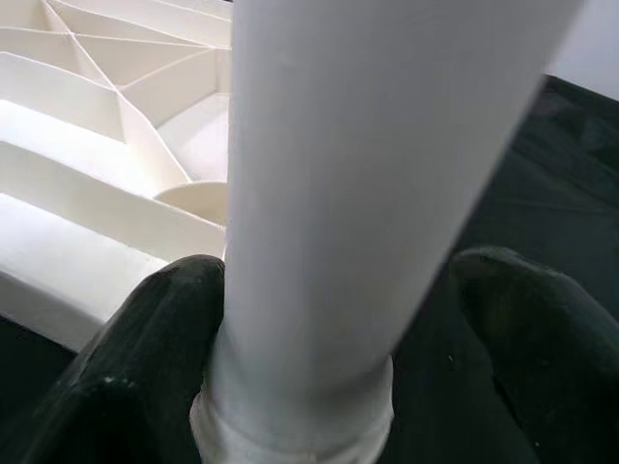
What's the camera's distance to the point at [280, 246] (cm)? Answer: The camera is 5.4 cm from the point at [280, 246].
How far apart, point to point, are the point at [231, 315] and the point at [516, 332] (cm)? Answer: I'd say 5.4 cm.
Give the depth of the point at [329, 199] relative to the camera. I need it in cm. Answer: It's 4.9 cm away.
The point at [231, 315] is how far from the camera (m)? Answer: The camera is 0.072 m from the point at [231, 315].
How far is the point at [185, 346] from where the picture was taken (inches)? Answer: That's 2.4 in.
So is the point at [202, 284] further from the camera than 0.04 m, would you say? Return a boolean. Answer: true
